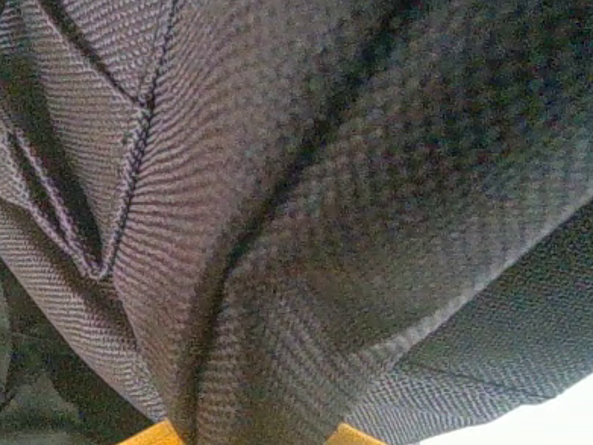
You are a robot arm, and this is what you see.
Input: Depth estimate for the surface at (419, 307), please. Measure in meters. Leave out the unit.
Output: 0.064
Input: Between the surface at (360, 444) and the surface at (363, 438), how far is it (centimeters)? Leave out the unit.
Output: 0.2
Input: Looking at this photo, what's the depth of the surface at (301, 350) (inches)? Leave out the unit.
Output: 2.7
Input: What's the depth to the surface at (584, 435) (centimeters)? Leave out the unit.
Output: 14.1
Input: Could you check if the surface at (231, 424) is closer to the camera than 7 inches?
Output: yes
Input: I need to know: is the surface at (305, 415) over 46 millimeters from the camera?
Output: yes
